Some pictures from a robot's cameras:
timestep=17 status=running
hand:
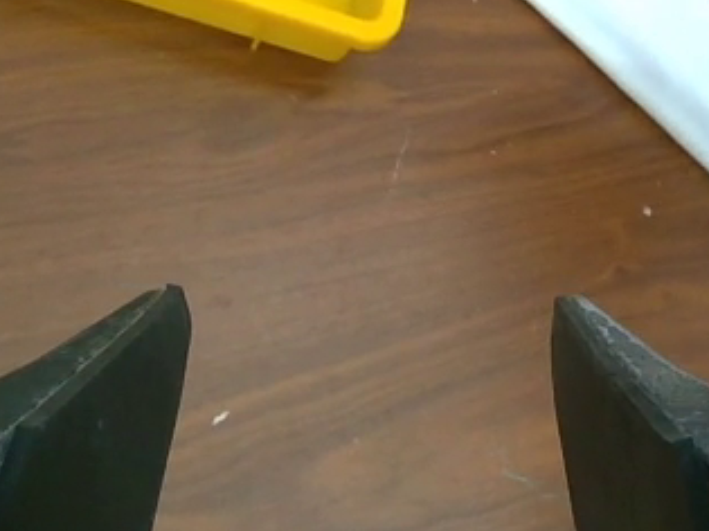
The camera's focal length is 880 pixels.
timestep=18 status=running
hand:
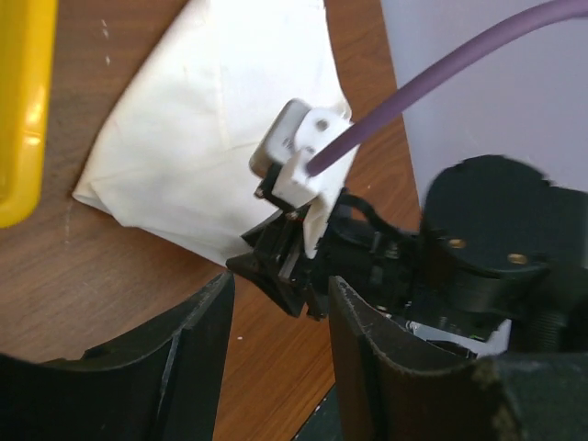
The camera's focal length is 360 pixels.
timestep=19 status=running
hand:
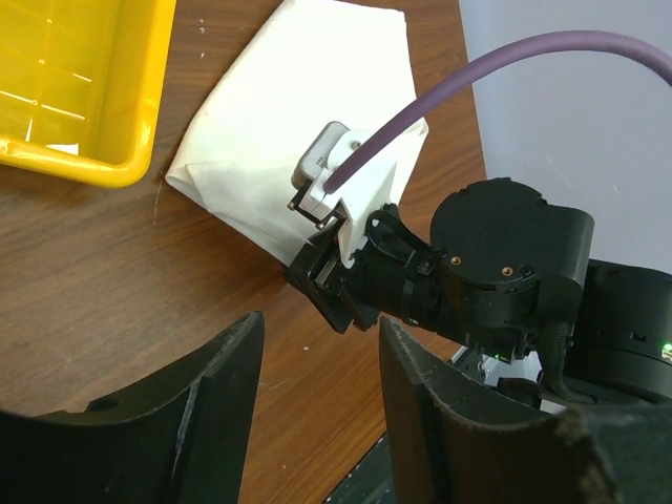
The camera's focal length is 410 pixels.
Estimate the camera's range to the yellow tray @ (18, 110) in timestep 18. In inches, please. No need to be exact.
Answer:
7 inches
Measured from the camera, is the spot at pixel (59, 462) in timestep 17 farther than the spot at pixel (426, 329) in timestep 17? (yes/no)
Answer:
no
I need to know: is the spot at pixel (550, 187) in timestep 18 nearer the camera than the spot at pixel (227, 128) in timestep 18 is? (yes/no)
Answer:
yes
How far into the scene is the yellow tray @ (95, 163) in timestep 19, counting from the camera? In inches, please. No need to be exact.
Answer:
8 inches
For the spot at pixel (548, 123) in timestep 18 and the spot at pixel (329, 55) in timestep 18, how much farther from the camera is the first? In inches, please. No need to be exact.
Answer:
3 inches
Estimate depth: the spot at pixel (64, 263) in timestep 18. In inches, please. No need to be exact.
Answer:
10 inches
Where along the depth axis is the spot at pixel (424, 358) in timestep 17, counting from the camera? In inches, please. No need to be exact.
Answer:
18 inches
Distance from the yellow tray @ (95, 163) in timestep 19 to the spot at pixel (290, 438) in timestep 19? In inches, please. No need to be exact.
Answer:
12 inches
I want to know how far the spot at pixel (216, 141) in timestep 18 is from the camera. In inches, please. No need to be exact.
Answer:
13 inches
